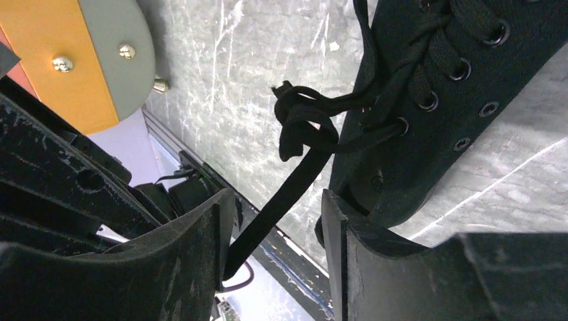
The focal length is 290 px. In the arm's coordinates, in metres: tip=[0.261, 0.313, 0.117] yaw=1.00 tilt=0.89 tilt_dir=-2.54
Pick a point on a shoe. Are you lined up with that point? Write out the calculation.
Shoe: pixel (456, 51)
Where the gripper would land if lowered straight down: (343, 159)
Gap right in the image ≈ 0.046 m
Gap up in the image ≈ 0.071 m
Image right, in the arm's axes = (cos(yaw), sin(yaw)) = (cos(1.00), sin(1.00)) = (0.540, 0.841)
Image up, in the arm's axes = (-sin(yaw), cos(yaw)) = (-0.841, 0.540)
Move = gap right * image right + gap up * image up = 0.046 * (0.540, 0.841) + 0.071 * (-0.841, 0.540) = (-0.035, 0.077) m
New position = tip + move = (0.261, 0.313) + (-0.035, 0.077) = (0.226, 0.390) m
Length of the move = sqrt((-0.035)^2 + 0.077^2) = 0.085 m
Lined up (within 0.02 m)? 0.085 >= 0.02, so no
